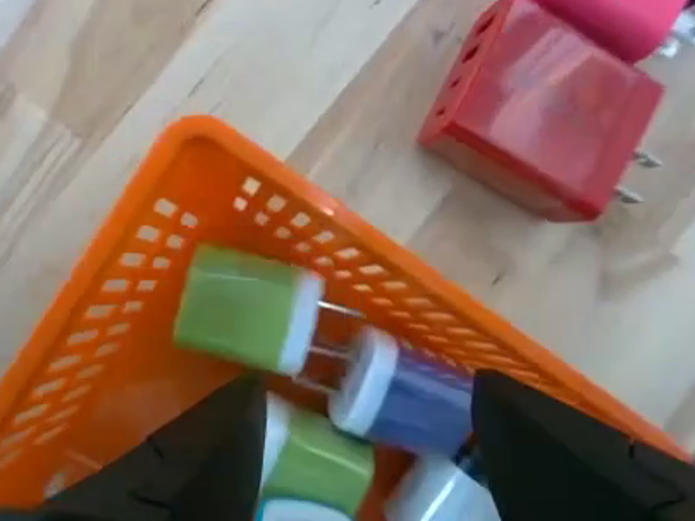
**Question:** If the wrist camera were rolled a full turn about its viewing axis before the shot, which side of the green charger block at [246, 315] would the red charger plug at [542, 112] appear on, left or right?
**Answer:** Right.

**Question:** If the photo is rotated 90 degrees clockwise, which ends up farther left: the red charger plug at [542, 112] or the green charger block at [246, 315]?
**Answer:** The green charger block.

**Question:** If a sheet were pulled sideways across the picture so it covered the green charger block at [246, 315] before the red charger plug at [542, 112], which side would it come from, left or right?
**Answer:** Left.

**Question:** Going from the top of the image toward the bottom, which do you get to later: the red charger plug at [542, 112] or the green charger block at [246, 315]?
**Answer:** The green charger block.

